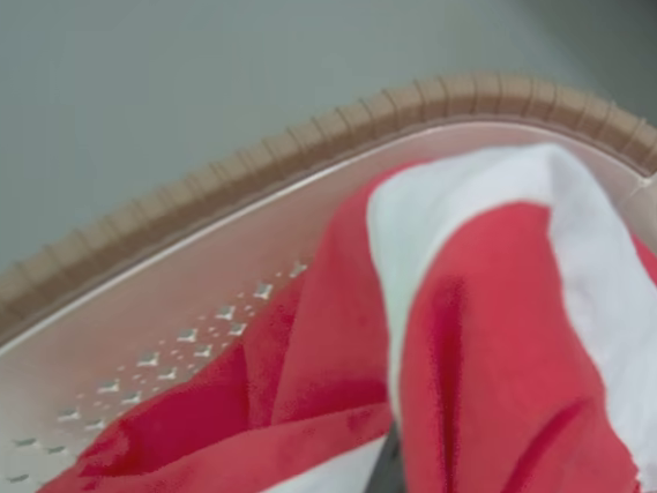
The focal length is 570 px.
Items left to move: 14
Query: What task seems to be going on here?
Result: handling laundry in a basket
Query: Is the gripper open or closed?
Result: can't tell; the gripper isn't clearly visible
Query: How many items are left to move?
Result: 14 items
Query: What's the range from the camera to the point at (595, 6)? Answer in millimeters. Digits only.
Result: 357
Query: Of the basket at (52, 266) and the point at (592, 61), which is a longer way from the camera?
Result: point at (592, 61)
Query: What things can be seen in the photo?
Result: A red and white cloth, a pale plastic basket with a tan ridged rim and small holes, and a plain grey surface.
